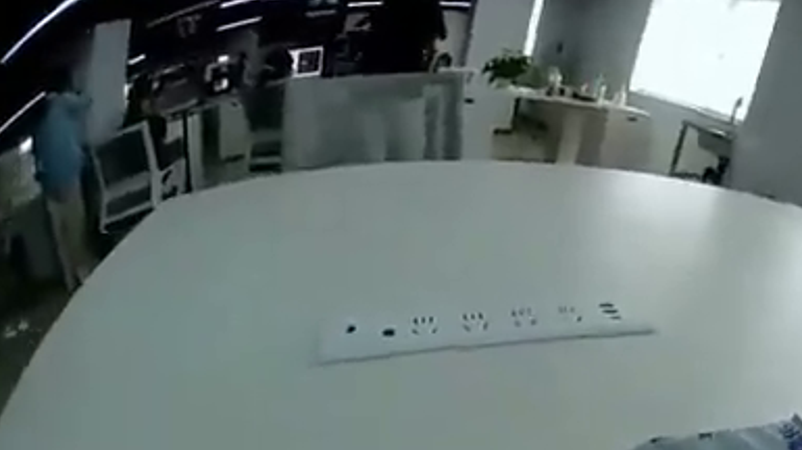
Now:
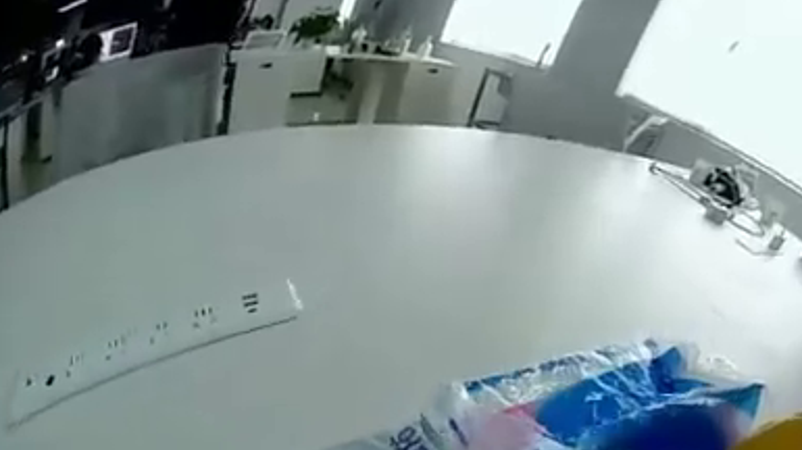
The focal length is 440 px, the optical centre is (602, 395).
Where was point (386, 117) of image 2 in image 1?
[589, 161]
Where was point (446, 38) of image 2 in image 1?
[634, 87]
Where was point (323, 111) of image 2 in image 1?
[519, 149]
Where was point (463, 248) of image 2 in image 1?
[758, 296]
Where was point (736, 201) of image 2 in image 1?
out of view
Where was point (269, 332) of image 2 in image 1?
[636, 337]
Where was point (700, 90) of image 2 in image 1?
out of view
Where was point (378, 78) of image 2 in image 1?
[575, 122]
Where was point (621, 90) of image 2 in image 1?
out of view
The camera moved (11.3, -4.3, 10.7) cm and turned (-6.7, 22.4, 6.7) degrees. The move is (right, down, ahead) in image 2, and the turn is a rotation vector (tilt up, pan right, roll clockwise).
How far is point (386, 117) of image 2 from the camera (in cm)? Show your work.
Match in image 1: (589, 161)
Lens distortion: too large to triangulate
Estimated depth ≈ 248.2 cm
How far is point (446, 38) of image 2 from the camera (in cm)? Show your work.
Match in image 1: (634, 87)
Lens distortion: too large to triangulate
Estimated depth ≈ 283.5 cm
